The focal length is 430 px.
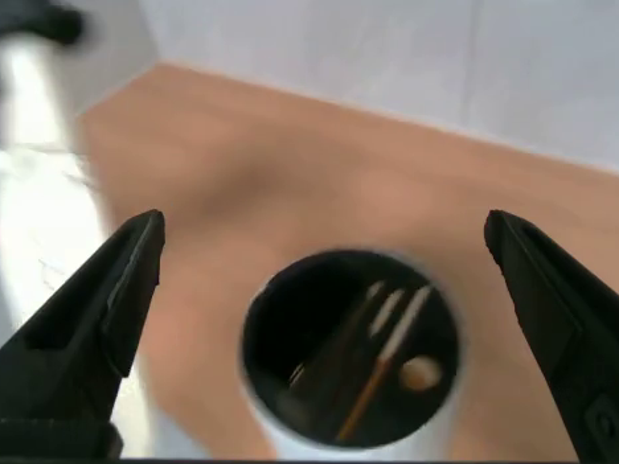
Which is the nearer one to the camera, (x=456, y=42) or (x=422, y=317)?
(x=422, y=317)

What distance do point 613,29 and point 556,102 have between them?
11.0cm

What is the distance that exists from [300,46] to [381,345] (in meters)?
0.689

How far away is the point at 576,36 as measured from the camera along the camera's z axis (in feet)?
1.779

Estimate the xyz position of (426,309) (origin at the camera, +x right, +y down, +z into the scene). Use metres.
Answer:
(0.085, 0.057, 0.317)

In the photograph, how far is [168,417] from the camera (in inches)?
19.88

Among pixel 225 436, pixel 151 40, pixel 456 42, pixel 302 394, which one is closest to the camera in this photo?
pixel 302 394

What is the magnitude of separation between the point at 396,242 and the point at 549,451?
0.306m

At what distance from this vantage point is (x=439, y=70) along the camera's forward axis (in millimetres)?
685

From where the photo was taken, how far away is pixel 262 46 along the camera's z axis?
0.900 m

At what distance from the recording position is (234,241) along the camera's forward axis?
693 mm

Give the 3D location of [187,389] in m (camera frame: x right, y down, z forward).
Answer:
(-0.150, 0.193, 0.525)

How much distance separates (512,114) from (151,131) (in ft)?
2.478

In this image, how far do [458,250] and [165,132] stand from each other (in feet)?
2.291

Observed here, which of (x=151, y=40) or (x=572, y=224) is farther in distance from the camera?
(x=151, y=40)

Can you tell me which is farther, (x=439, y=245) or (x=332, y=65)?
(x=332, y=65)

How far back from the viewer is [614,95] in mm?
559

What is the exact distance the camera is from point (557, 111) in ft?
2.022

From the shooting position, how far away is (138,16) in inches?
40.50

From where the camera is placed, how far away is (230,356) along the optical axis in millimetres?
546

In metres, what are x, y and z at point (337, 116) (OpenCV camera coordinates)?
(0.055, -0.228, 0.856)

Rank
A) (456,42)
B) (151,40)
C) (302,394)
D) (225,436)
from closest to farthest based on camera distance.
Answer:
(302,394) → (225,436) → (456,42) → (151,40)

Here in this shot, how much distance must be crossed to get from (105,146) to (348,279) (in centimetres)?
85.6
